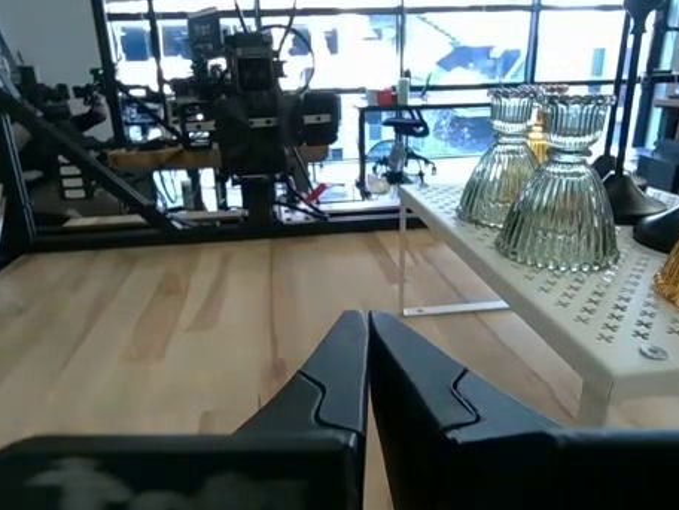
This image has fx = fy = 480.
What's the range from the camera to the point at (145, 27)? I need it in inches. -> Approximately 133.7 inches
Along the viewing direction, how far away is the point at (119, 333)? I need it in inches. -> Approximately 19.2 inches
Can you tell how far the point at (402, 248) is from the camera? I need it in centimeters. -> Approximately 50.8 centimeters
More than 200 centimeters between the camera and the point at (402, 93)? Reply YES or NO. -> YES
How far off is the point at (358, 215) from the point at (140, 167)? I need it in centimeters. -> Approximately 117.6 centimeters
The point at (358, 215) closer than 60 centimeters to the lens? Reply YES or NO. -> NO
